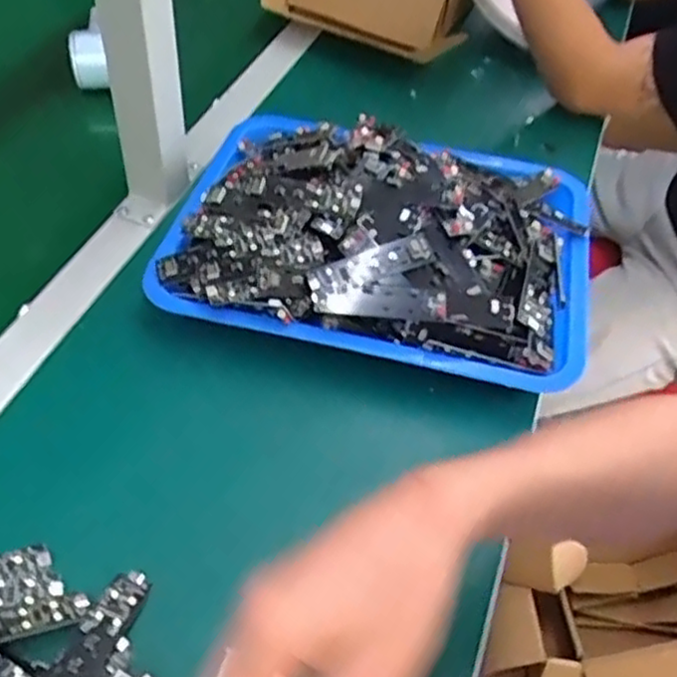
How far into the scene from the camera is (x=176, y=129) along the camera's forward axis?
61.1 centimetres

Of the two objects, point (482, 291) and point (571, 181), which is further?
point (571, 181)

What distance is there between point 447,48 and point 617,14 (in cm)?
37.3

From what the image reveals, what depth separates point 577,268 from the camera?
1.879 feet

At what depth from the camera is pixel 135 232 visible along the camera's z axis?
622 mm

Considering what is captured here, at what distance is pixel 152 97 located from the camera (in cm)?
56.1

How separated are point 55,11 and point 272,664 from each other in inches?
35.38

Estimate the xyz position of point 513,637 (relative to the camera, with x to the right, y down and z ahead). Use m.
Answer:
(0.205, 0.352, 0.842)

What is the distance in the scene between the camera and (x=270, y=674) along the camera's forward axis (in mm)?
276

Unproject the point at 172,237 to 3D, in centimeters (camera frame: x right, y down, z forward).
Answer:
(-12.8, -7.8, 55.4)

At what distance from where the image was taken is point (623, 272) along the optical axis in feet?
3.102

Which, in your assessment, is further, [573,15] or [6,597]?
[573,15]

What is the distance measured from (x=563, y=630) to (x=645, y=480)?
571 mm

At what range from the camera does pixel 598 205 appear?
1047 mm

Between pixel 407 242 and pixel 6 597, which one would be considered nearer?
pixel 6 597

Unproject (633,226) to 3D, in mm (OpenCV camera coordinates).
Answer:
(407, -154, 989)

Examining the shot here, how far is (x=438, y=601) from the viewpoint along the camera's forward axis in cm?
29.1

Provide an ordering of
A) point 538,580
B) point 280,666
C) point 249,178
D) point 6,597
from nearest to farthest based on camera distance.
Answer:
point 280,666
point 6,597
point 249,178
point 538,580

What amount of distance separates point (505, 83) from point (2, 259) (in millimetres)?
692

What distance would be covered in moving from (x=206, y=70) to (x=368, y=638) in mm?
1054

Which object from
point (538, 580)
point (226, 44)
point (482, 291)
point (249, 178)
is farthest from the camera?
point (226, 44)

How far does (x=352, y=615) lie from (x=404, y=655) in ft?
0.085

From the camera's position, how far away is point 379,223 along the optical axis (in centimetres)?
52.8
